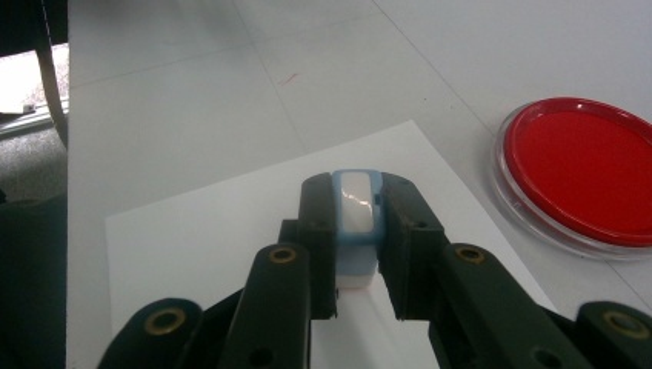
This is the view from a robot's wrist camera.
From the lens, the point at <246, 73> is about 19.5 centimetres away.
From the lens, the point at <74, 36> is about 21.3 centimetres away.
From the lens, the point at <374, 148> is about 16.5 centimetres away.
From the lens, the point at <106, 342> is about 11.7 centimetres away.
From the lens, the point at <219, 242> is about 13.8 centimetres away.
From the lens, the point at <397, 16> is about 22.7 centimetres away.
